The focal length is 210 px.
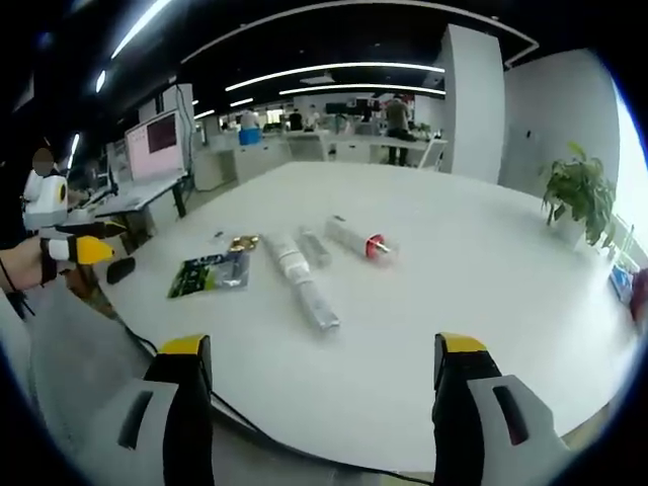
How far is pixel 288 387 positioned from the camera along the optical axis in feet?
0.627

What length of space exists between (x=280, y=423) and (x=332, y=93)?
230.47 inches

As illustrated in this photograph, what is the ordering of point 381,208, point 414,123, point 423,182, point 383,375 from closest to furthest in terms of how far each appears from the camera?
1. point 383,375
2. point 381,208
3. point 423,182
4. point 414,123

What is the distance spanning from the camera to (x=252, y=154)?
105.50 inches

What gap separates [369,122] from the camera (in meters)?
3.845

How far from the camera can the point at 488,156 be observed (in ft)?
6.421

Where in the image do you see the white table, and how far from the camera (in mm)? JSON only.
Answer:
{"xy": [487, 304], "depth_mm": 254}

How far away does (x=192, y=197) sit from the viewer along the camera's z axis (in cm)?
316.1

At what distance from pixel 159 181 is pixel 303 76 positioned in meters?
5.244

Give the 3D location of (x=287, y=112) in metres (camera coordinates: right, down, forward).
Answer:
(-0.834, -3.245, 4.562)

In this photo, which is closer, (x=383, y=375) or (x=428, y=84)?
(x=383, y=375)

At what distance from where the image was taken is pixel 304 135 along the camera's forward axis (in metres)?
1.909

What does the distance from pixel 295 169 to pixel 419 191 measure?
63.4cm

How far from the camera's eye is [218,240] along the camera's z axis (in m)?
0.470

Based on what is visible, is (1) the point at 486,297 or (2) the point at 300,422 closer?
(2) the point at 300,422

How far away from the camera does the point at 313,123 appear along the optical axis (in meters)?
4.725

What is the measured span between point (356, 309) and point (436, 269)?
17.1 cm

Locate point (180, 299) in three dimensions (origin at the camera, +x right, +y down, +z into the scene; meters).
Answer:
(-0.240, 0.095, 0.303)
